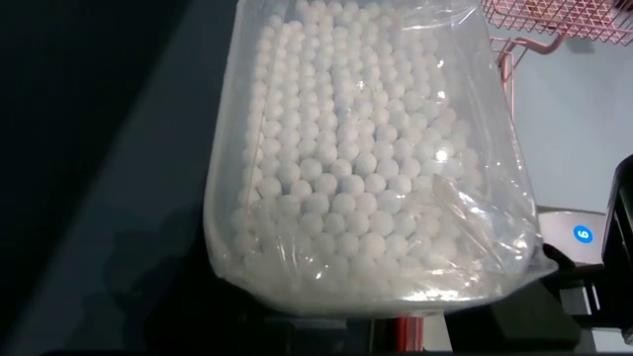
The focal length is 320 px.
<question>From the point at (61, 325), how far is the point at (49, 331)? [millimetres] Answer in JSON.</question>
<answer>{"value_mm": 4}</answer>
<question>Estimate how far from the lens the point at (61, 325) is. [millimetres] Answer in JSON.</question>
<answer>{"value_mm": 128}</answer>
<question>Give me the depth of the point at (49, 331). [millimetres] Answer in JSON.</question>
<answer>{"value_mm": 125}</answer>
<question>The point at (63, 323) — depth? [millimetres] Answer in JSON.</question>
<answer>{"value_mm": 128}</answer>
